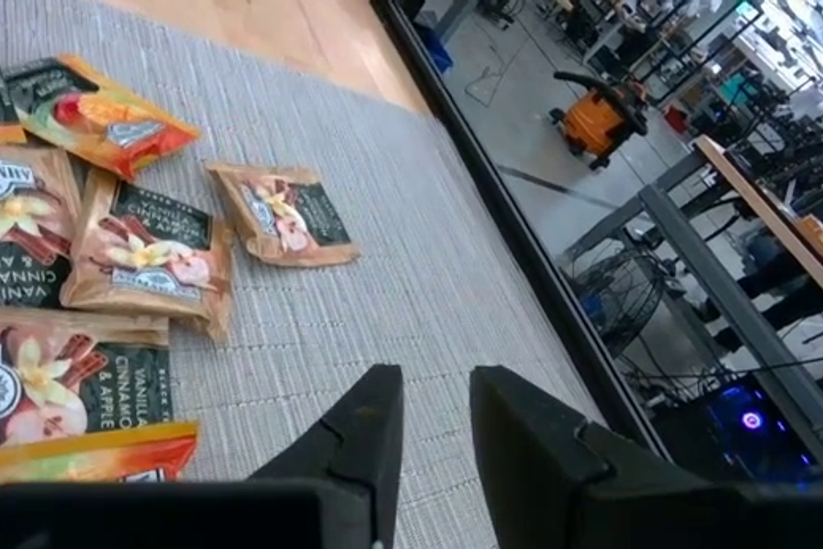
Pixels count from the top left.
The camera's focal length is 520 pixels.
Someone directly behind the camera, looking where it looks, wants to face the orange packet located at <83, 111>. Should they turn right or left? left
Would a gripper nudging the tan tea packet located at <153, 246> straight to the image's closest side edge push it right or left? left
Taking max over x of the image's centre point and the orange packet located at <83, 111>, which would be picked, the centre or the object? the centre
